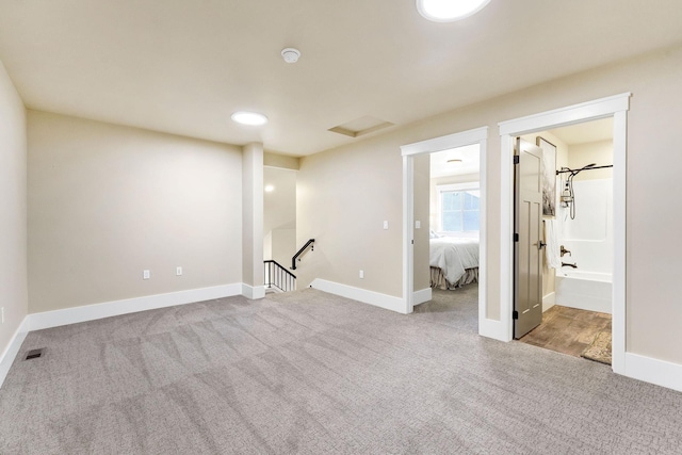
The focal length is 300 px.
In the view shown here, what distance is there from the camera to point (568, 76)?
253 cm

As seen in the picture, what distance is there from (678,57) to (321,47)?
2483 mm

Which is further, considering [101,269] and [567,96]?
[101,269]

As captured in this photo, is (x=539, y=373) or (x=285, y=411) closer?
(x=285, y=411)

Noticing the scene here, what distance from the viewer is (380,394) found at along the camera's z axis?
208 cm

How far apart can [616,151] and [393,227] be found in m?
2.34

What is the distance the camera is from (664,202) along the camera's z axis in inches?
84.9

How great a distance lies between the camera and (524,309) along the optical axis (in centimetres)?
315

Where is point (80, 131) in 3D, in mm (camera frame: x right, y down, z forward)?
(-3055, -1124, 3527)

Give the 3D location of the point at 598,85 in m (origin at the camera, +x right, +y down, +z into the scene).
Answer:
(2.05, -1.13, 2.40)

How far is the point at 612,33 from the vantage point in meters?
1.95

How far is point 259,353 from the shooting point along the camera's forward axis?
8.97 feet

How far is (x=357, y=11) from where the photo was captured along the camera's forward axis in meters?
1.74

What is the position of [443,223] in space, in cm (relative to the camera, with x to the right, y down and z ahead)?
(307, -13, 898)

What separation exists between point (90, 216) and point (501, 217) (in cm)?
463

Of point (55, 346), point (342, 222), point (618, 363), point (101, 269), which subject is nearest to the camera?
point (618, 363)

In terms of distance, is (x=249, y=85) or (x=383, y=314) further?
(x=383, y=314)

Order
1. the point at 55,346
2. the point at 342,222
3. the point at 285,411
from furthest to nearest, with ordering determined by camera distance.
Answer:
the point at 342,222 → the point at 55,346 → the point at 285,411

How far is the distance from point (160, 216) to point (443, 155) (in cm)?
502

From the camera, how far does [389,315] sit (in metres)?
3.82

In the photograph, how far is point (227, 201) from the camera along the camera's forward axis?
15.6ft

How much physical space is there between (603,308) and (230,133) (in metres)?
5.49

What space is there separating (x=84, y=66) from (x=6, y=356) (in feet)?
7.92
